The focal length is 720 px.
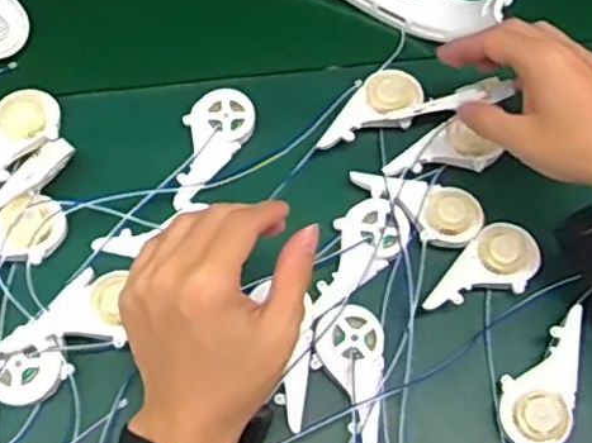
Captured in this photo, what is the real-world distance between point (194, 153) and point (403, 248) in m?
0.163

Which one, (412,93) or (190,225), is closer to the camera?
(190,225)

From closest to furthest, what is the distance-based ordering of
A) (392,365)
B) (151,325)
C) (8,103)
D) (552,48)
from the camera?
(151,325) < (552,48) < (392,365) < (8,103)

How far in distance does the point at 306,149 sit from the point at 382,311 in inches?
5.07

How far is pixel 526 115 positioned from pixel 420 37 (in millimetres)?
191

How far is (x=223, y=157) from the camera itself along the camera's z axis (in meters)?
0.517

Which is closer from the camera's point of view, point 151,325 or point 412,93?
point 151,325

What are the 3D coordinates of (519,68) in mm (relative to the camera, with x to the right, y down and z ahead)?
(134, -92, 428)

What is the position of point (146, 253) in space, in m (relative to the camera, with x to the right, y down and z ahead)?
(-0.078, 0.017, 0.378)

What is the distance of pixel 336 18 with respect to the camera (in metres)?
0.614

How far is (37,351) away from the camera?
0.446 meters

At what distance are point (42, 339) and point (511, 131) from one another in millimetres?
313

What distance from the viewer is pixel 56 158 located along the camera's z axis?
0.488 meters

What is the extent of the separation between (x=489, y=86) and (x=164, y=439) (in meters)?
0.333

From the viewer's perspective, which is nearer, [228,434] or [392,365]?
[228,434]

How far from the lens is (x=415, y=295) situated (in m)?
0.466

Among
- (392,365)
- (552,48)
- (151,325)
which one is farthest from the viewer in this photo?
(392,365)

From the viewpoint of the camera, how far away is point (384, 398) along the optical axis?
0.449 meters

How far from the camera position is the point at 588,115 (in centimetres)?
40.1

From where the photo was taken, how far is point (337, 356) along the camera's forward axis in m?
0.453

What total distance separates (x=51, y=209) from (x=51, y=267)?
1.65 inches

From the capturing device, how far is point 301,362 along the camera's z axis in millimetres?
460

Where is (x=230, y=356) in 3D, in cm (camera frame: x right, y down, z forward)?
(-3.2, 6.5, 34.5)
